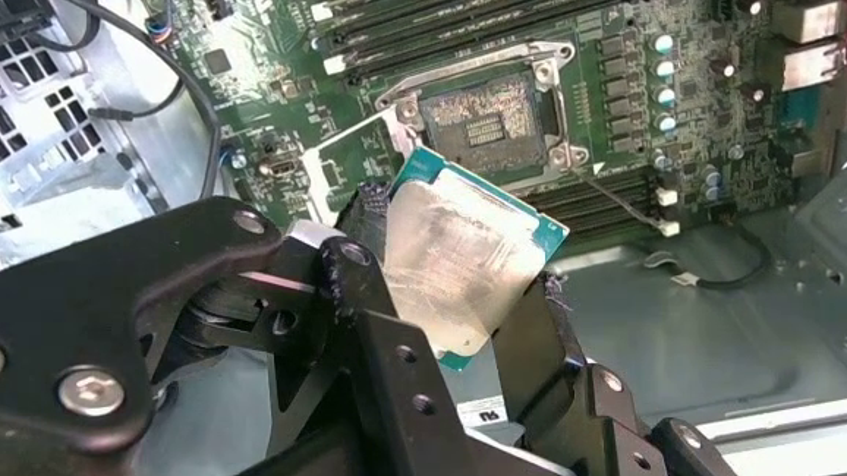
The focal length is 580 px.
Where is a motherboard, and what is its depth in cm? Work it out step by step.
Location: (619, 85)
Endpoints: (214, 98), (819, 98)
Size in the image = 819 − 214 = 605 px
Physical size ≈ 30.4 cm
Distance from the camera = focal length × physical size / size in the image = 580 × 30.4 / 605 = 29.1 cm
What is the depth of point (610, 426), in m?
0.100
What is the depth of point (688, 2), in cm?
27.1
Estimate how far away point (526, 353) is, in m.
0.139
